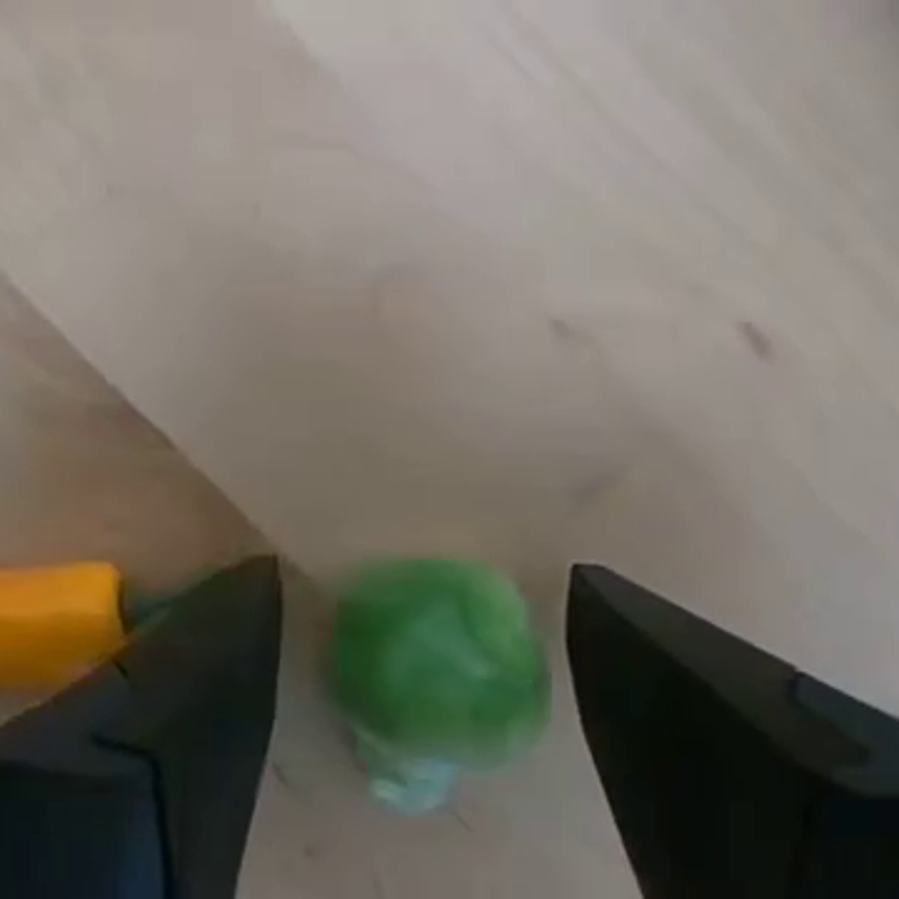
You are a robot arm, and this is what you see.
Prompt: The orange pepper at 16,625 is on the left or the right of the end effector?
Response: I'm going with left.

